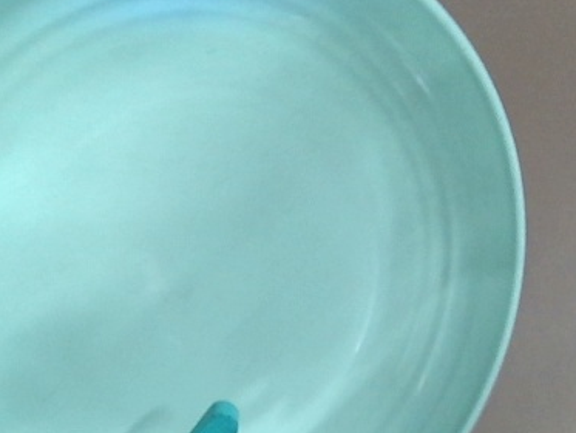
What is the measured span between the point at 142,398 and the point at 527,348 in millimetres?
160

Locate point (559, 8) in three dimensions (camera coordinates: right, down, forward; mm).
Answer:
(95, -73, 224)

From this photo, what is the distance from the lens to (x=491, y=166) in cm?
19.5

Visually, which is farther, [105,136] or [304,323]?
[304,323]

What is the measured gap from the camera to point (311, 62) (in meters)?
0.177

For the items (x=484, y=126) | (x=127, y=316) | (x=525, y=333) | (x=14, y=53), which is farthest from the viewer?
(x=525, y=333)

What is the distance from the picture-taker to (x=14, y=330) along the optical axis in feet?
0.499

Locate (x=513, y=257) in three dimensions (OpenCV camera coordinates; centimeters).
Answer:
(7.4, 1.4, 20.1)

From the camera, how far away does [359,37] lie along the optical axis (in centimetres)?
17.7

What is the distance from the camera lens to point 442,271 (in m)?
0.206

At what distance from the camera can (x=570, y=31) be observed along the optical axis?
0.749ft

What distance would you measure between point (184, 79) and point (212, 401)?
0.317ft

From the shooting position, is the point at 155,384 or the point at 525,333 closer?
the point at 155,384

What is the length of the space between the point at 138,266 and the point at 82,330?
0.92 inches

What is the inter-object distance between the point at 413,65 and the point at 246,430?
12.4 cm

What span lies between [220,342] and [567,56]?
16.3cm

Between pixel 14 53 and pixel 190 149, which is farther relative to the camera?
pixel 190 149

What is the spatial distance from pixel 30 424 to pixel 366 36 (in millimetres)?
145

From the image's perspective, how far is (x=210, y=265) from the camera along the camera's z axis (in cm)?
17.6

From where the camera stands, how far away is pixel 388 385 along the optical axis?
20.7 centimetres

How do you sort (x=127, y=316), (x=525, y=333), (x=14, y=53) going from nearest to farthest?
(x=14, y=53) → (x=127, y=316) → (x=525, y=333)

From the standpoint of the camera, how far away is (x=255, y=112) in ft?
0.573

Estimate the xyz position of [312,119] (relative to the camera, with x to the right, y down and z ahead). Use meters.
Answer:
(0.007, -0.028, 0.182)
